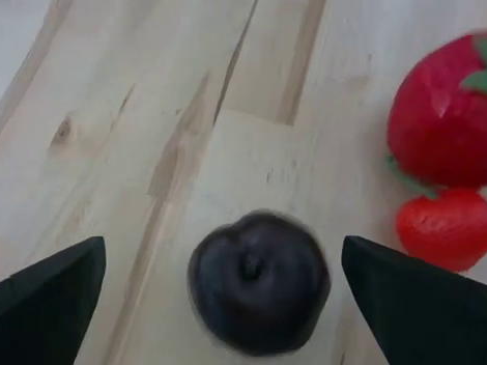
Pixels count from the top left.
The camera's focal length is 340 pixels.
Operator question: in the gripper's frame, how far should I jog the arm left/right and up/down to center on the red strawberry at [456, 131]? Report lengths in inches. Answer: 3.8 right, 1.2 up
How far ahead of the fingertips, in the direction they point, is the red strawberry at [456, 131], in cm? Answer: 4.0
